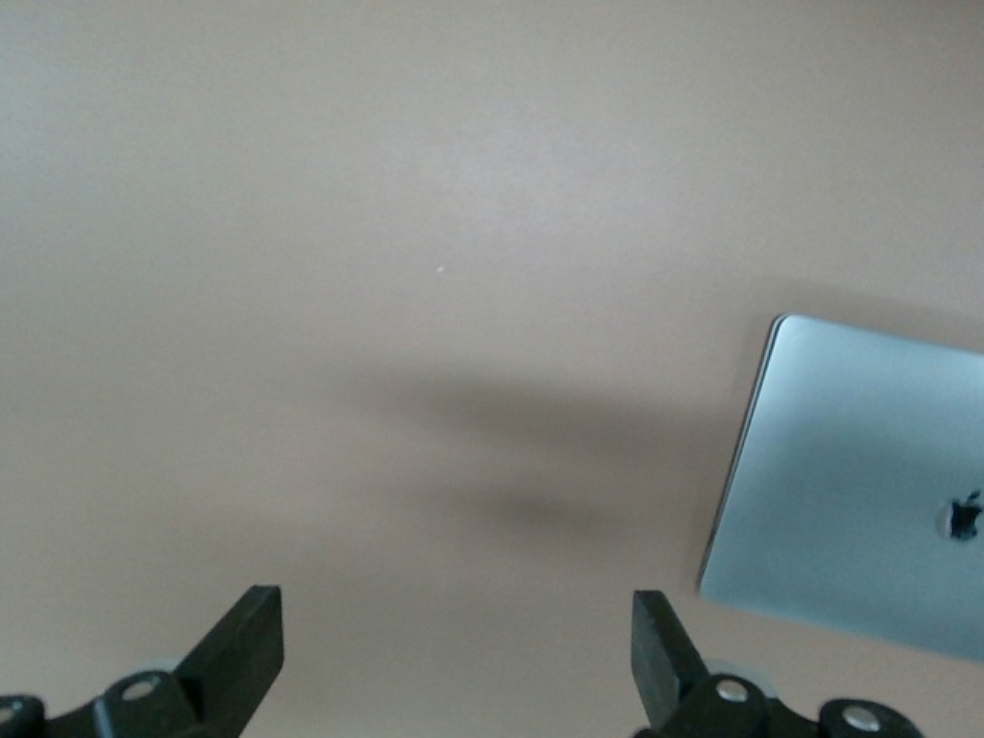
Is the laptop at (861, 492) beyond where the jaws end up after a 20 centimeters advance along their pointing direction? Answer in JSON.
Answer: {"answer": true}
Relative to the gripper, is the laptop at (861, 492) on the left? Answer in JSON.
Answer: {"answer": false}
